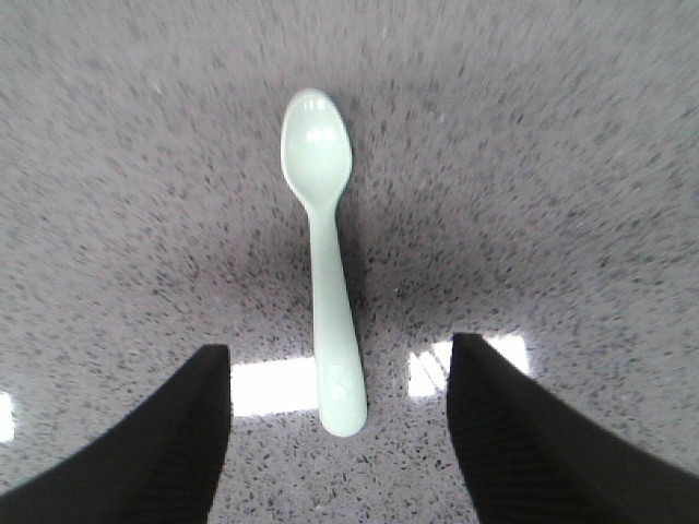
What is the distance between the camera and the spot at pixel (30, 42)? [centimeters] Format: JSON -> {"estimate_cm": 28.0}
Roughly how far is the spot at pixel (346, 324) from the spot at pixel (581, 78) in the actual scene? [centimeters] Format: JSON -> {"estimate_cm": 16.0}
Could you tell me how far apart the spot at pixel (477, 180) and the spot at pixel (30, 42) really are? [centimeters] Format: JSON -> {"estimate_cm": 23.7}
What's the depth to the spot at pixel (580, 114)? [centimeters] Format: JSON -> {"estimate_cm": 25.5}
